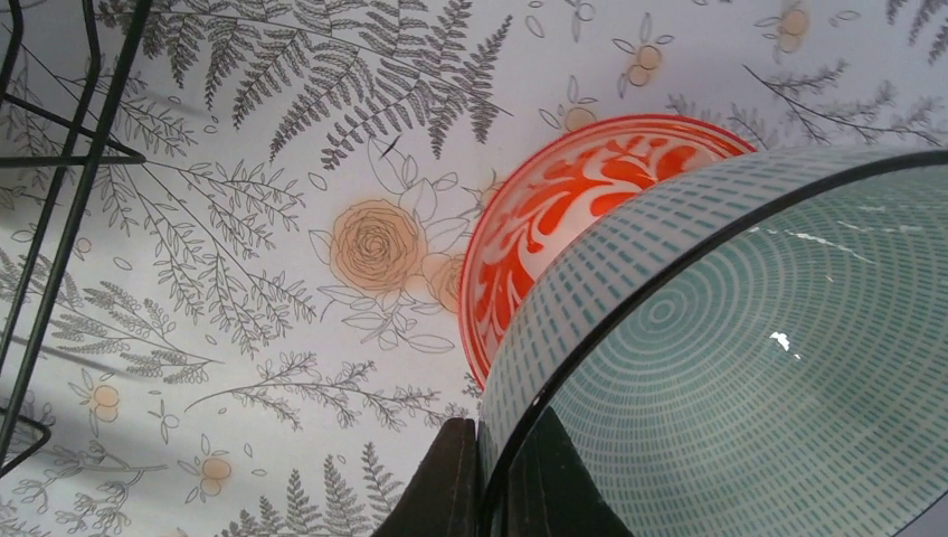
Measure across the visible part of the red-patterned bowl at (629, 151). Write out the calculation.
Actual size ≈ 9.2 cm
Edge pixels: (460, 311), (684, 118)
Apparent size = √((684 - 460)² + (311 - 118)²) = 296 px
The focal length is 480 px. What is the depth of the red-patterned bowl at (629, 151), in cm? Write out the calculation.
Depth = focal length · actual size / apparent size = 480 · 9.2 / 296 = 14.9 cm
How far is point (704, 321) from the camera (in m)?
0.13
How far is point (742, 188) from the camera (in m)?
0.07
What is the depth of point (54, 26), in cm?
18.0
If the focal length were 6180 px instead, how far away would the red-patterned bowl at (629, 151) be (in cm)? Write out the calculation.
Depth = focal length · actual size / apparent size = 6180 · 9.2 / 296 = 192.1 cm
